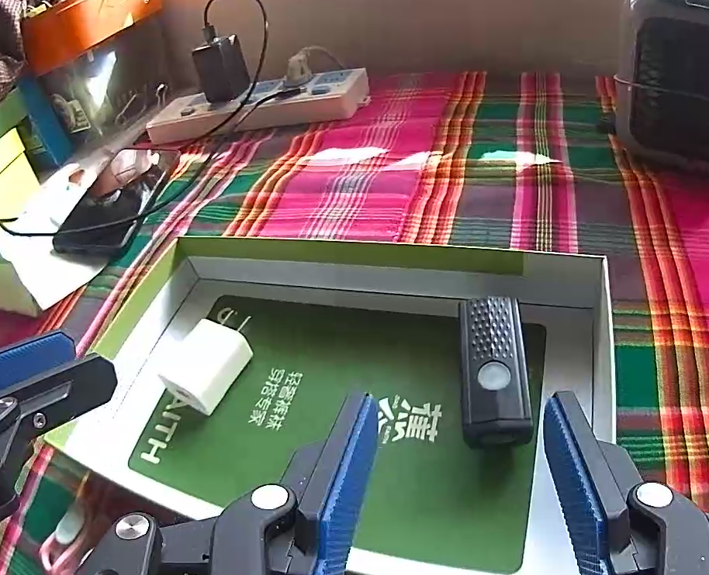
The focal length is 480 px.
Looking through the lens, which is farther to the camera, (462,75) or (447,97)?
(462,75)

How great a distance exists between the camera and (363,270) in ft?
0.795

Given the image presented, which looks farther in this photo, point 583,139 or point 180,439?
point 583,139

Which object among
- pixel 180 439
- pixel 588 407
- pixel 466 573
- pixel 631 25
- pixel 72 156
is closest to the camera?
pixel 466 573

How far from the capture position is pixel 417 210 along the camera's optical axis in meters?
0.302

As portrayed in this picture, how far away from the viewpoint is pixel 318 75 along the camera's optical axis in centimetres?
47.3

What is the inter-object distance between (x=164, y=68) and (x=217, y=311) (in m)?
0.550

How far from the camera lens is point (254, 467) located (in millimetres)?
198

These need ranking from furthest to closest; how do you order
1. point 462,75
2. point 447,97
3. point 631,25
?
point 462,75
point 447,97
point 631,25

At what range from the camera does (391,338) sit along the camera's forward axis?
23.1cm

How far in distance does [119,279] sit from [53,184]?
14.6 centimetres

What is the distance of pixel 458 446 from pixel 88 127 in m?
0.642

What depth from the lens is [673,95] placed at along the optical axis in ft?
0.803

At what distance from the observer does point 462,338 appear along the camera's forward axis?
0.638ft

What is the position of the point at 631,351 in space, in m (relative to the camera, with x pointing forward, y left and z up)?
(0.193, -0.127, -0.031)

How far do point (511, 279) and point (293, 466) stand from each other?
15.5 centimetres

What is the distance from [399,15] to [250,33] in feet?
0.699

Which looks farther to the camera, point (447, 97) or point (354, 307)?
point (447, 97)

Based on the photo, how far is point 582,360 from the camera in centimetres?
19.3

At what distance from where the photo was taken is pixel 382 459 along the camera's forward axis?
0.187 metres

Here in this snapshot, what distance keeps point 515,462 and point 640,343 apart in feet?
0.284

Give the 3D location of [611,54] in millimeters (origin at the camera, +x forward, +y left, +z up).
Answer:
(407, -259, 251)

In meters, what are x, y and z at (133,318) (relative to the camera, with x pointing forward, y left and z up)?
(0.250, 0.127, -0.017)
